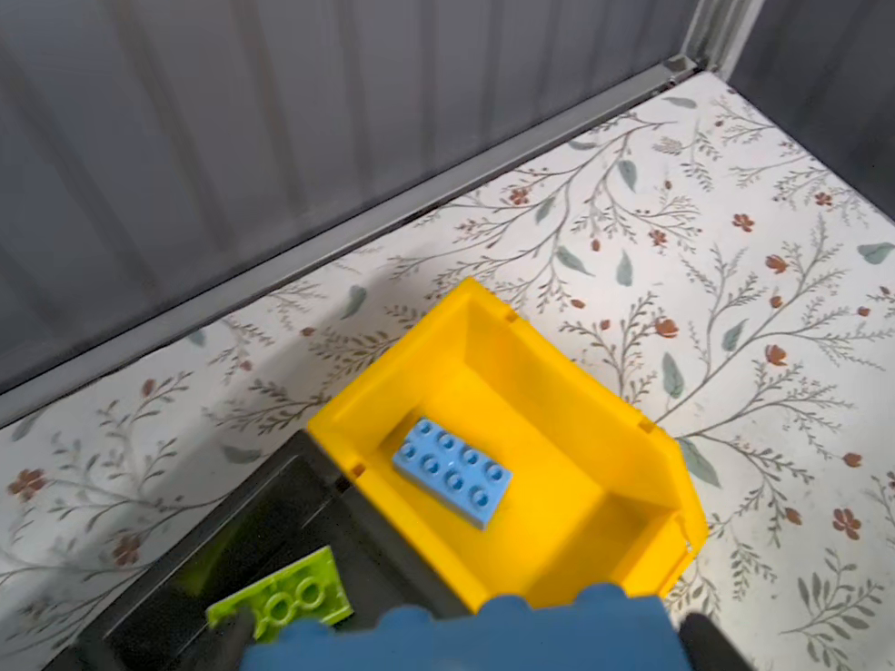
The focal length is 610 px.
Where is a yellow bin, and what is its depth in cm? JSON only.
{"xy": [602, 512], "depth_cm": 36.1}
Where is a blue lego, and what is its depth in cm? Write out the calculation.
Location: (457, 474)
Edges: (405, 438), (500, 503)
Span in the image = √((500 − 405)² + (503 − 438)²) = 115 px
Real span ≈ 6.4 cm
Distance = focal length × real span / span in the image = 610 × 6.4 / 115 = 33.9 cm
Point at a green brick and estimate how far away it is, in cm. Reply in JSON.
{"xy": [300, 591], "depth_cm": 31.4}
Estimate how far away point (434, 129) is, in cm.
47.8
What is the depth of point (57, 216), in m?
0.34
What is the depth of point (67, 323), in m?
0.40
